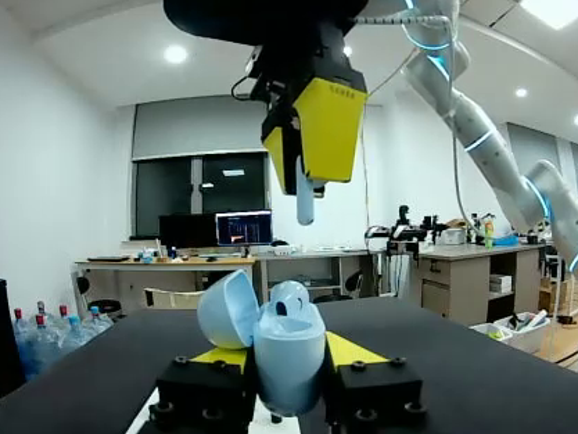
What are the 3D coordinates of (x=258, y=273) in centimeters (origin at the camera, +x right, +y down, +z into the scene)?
(-27.1, 50.5, 255.5)

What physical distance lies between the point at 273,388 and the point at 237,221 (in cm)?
269.9

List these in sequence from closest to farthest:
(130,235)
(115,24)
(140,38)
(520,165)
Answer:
(115,24) → (140,38) → (130,235) → (520,165)

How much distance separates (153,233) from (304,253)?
1697mm

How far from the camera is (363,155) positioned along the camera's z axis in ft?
10.290

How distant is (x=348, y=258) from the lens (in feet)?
9.045

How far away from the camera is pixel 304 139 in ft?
0.371

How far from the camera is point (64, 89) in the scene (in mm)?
1891

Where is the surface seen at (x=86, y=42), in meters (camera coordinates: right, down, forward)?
(-1.595, -1.399, 1.583)

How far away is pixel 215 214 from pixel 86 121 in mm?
1713

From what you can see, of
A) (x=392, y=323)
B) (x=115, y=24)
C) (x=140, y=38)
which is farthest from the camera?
(x=140, y=38)

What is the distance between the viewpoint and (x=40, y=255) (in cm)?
168.2

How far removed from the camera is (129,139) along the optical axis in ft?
9.584

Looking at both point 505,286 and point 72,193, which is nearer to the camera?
point 505,286

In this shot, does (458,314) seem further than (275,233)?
No

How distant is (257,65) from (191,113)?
10.696 ft

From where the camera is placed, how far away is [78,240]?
224.8 centimetres

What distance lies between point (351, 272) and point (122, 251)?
242.8cm

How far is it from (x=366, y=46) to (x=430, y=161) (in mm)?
1507

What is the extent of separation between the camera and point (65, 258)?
202.1 cm

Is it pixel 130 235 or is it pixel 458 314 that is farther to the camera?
pixel 130 235

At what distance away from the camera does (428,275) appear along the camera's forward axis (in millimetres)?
1834

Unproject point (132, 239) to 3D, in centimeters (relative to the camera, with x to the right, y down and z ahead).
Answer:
(-169.9, 23.2, 284.0)
